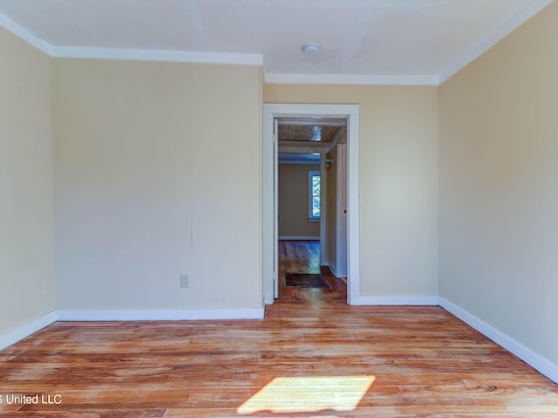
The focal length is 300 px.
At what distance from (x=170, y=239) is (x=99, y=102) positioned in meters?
1.35

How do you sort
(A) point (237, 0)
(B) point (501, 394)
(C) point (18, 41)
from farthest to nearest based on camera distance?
(C) point (18, 41), (A) point (237, 0), (B) point (501, 394)

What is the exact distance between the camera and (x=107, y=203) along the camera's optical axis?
2751 mm

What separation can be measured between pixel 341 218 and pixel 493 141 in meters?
2.29

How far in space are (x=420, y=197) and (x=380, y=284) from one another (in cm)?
99

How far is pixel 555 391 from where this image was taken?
165 centimetres

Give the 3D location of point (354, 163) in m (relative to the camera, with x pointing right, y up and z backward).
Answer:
(0.78, 0.46, -3.11)

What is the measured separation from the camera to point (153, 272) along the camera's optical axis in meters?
2.77

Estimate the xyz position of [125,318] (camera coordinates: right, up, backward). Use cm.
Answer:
(-136, -98, -276)

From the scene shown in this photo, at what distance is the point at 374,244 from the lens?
3.12 metres

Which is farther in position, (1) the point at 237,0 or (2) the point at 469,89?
(2) the point at 469,89

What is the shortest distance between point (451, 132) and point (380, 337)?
1987 mm

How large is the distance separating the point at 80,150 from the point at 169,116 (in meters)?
0.82

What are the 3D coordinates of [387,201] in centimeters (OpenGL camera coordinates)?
(113, 8, -312)

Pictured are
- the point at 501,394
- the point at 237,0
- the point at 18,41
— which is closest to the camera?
the point at 501,394

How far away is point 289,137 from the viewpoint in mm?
5380

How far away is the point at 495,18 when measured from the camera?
2058mm

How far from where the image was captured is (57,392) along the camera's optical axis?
1.73 meters

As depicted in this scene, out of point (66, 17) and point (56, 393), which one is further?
point (66, 17)

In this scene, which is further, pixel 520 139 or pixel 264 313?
pixel 264 313

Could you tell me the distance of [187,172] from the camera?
2.76m

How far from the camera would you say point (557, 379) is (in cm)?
171

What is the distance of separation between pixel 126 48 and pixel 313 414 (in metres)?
3.05
